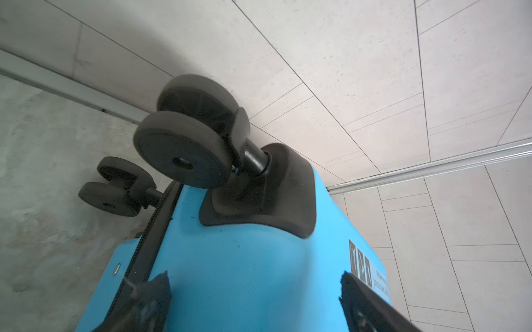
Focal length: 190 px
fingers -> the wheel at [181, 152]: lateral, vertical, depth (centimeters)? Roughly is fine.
left by 4; up by 5; forward by 3
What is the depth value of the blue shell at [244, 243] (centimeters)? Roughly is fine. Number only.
10
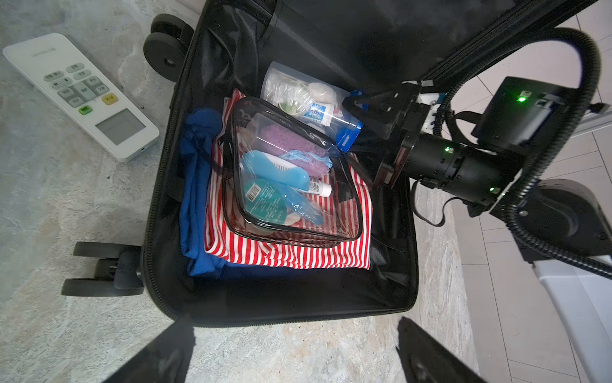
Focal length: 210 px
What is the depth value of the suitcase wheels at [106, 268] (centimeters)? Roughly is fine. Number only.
19
